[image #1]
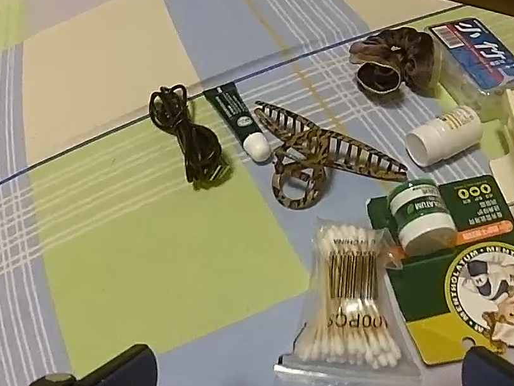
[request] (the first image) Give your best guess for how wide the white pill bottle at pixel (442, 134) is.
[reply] Roughly 2.8 centimeters.
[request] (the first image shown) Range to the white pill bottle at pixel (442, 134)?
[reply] Roughly 28.8 centimeters.
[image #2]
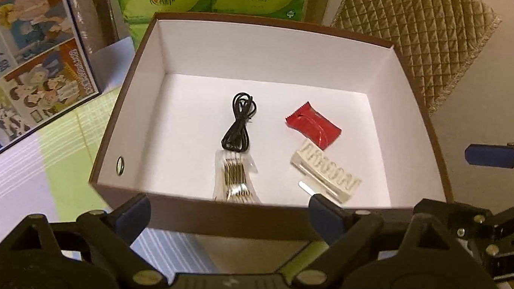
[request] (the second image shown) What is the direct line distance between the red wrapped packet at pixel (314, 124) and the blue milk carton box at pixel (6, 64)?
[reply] Roughly 41.7 centimeters.
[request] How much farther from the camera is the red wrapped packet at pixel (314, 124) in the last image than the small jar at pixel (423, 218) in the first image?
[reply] 11.8 centimeters.
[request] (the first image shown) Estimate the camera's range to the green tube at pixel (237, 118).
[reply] Roughly 31.7 centimeters.
